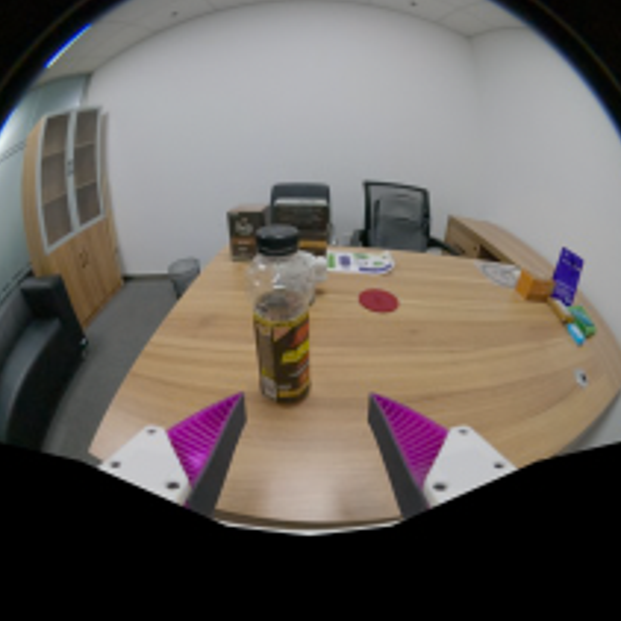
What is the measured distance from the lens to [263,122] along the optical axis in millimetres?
1396

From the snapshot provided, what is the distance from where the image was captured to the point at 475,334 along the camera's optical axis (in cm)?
46.0

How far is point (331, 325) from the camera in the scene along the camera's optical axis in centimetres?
48.1

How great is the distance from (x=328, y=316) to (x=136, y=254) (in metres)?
2.280

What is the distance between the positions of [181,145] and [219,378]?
193.5 centimetres

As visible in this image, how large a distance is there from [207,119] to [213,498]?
6.792ft

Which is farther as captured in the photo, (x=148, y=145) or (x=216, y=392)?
(x=148, y=145)

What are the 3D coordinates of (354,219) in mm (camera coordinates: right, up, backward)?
(324, 666, -1784)

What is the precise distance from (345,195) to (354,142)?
0.400 metres

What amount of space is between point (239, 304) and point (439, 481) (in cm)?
51.1

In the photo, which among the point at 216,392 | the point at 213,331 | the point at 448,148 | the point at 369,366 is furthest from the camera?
the point at 448,148

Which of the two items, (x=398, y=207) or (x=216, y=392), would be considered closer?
(x=216, y=392)

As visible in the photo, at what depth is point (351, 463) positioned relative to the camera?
264 mm

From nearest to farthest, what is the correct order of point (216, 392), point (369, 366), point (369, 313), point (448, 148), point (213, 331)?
1. point (216, 392)
2. point (369, 366)
3. point (213, 331)
4. point (369, 313)
5. point (448, 148)

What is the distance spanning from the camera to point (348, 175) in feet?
5.258

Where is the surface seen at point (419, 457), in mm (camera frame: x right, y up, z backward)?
(44, -60, -85)

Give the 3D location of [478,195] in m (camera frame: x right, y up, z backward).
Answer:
(1.347, 0.905, -1.573)

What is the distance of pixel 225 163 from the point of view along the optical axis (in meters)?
1.569

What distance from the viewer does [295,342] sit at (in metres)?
0.280

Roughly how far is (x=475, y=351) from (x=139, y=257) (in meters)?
2.544

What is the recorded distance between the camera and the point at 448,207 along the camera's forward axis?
5.456 ft

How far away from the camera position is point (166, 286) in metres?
2.035

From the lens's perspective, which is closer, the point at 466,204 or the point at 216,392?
the point at 216,392
